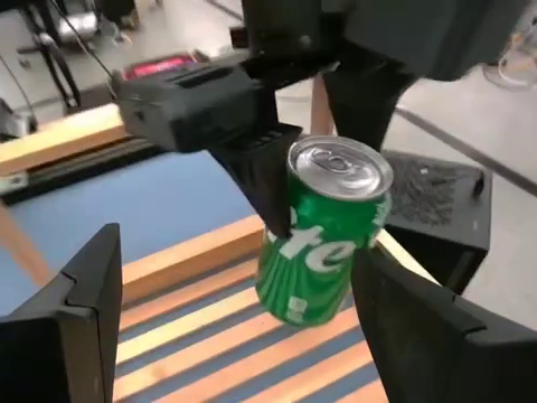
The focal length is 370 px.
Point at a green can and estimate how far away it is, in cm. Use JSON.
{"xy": [318, 228], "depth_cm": 18.5}
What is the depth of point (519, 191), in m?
1.466
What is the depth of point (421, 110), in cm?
197.5
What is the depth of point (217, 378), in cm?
26.2
